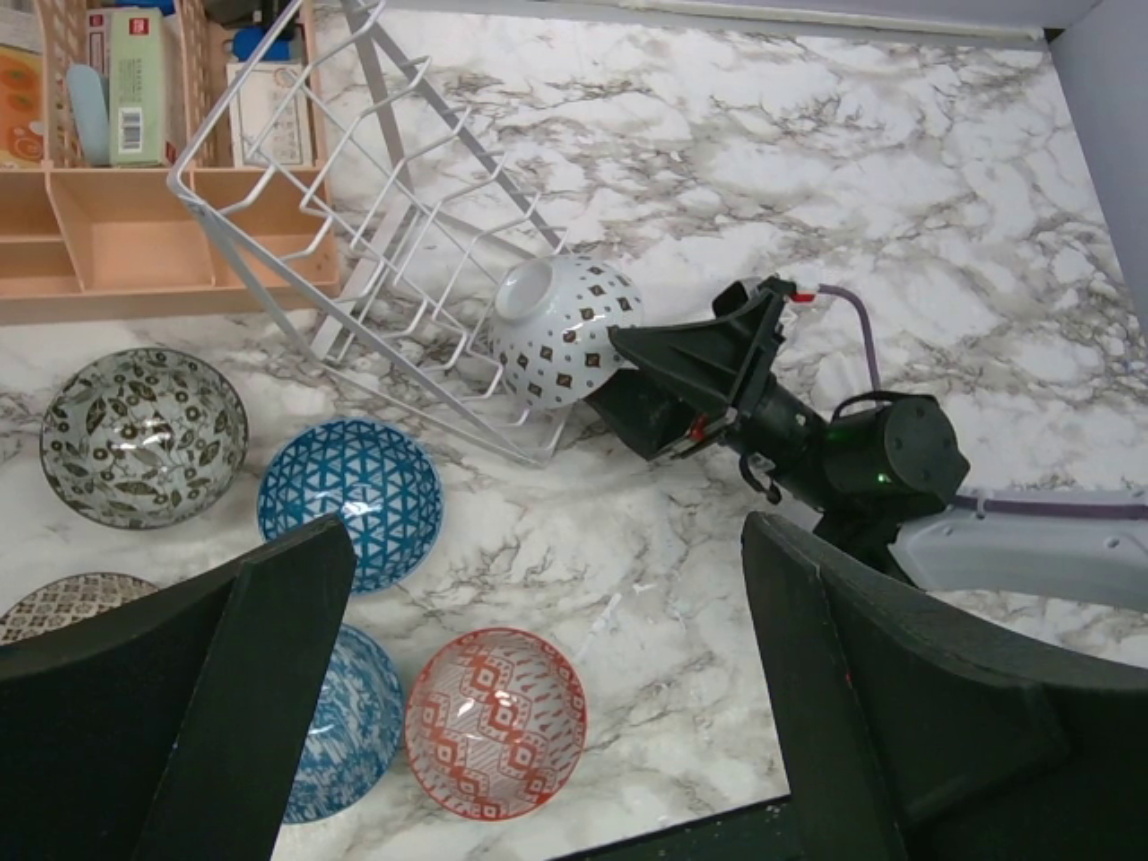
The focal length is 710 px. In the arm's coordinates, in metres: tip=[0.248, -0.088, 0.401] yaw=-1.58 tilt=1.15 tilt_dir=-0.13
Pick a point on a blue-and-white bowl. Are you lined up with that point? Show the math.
Blue-and-white bowl: pixel (356, 467)
Spot straight below the gripper: (432, 599)
Error right in the picture ≈ -0.059 m
Error up in the picture ≈ 0.089 m
Picture right, in the arm's axes = (cos(yaw), sin(yaw)) = (cos(-1.58), sin(-1.58)) = (-0.009, -1.000)
Picture up, in the arm's axes = (-sin(yaw), cos(yaw)) = (1.000, -0.009)
Move = error right × picture right + error up × picture up = -0.059 × (-0.009, -1.000) + 0.089 × (1.000, -0.009) = (0.090, 0.058) m
Goal = tip + move = (0.248, -0.088) + (0.090, 0.058) = (0.338, -0.030) m
Length of the move = √(0.090² + 0.058²) = 0.107 m
Lined up (within 0.02 m)? 0.107 ≥ 0.02, so no
